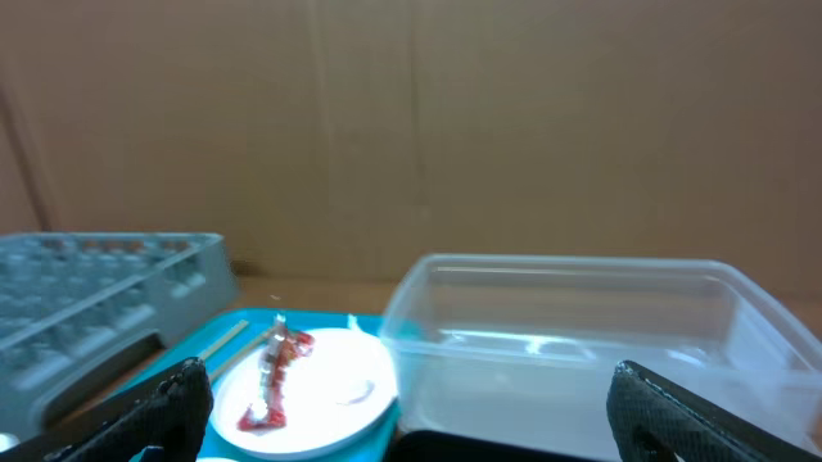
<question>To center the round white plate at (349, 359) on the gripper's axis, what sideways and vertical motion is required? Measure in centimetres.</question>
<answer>Left: 6.7 cm, then down: 26.0 cm</answer>
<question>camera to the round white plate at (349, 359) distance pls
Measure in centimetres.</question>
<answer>About 47.3 cm</answer>
